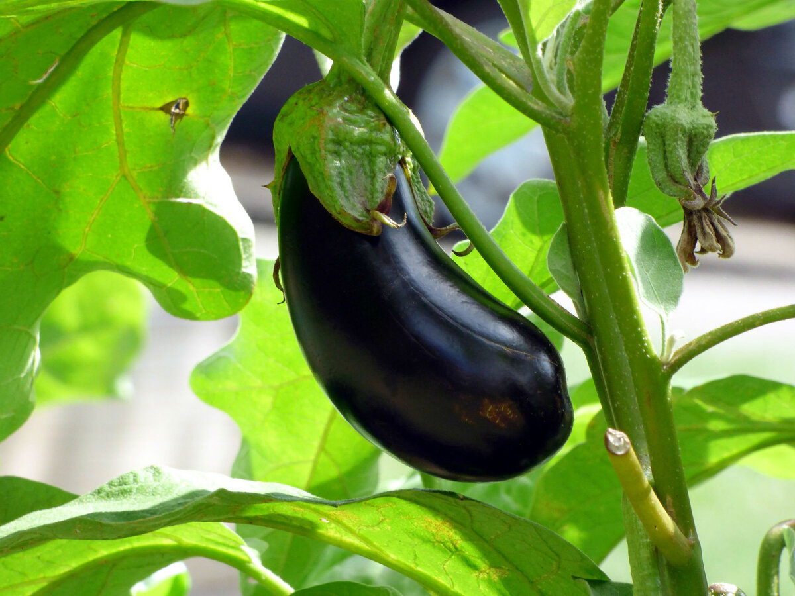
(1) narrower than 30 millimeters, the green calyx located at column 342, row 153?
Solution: no
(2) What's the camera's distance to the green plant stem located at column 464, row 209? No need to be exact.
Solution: 447 millimeters
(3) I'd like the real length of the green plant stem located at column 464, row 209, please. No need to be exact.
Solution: 128 millimeters
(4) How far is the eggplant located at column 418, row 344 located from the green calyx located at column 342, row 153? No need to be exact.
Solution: 76 millimeters
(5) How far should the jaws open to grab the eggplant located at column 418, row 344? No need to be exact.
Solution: 66 millimeters
